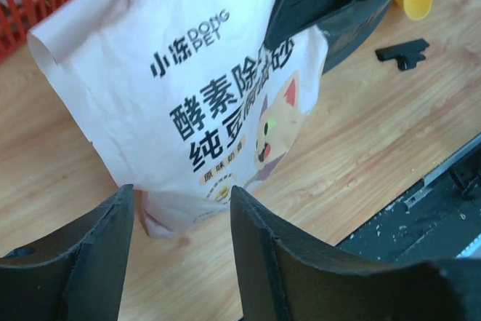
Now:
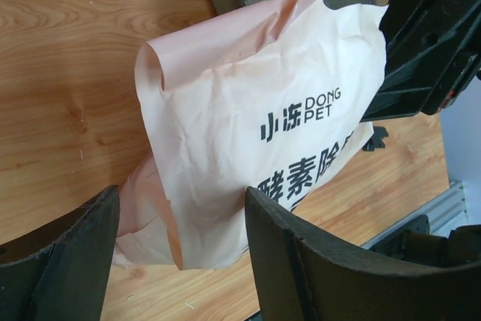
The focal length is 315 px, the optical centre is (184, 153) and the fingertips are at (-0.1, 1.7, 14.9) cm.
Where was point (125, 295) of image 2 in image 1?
[178, 261]
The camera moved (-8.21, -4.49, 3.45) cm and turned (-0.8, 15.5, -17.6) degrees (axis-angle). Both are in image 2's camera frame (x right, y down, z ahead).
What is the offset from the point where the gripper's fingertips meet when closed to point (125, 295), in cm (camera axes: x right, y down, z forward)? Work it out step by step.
In image 1: (178, 261)
Lens distortion: small
Corrected for the turn = (178, 261) rotated by (0.8, -15.5, 17.6) degrees = (57, 241)
Disparity in x = 57 − 125 = -68 px
Pixels from centre = 57 − 184 = -127 px
Depth = (focal length × move right − pixels from centre × move ahead) / disparity = (315 × (-8.21) − (-127) × 3.45) / (-68) = (-2586.15 − (-438.15)) / (-68) = -2148 / (-68) = 31.6 cm
Right of the camera = (x − centre x) × depth / focal length = (125 − 184) × 31.6 / 315 = -5.9 cm
Down from the camera = (y − centre y) × depth / focal length = (295 − 153) × 31.6 / 315 = 14.2 cm
From the fingertips = (right, down, depth) − fingertips = (-5.9, 14.2, 31.6) − (-0.1, 1.7, 14.9) = (-5.8, 12.5, 16.7) cm
Is that point where the fingertips would close? no
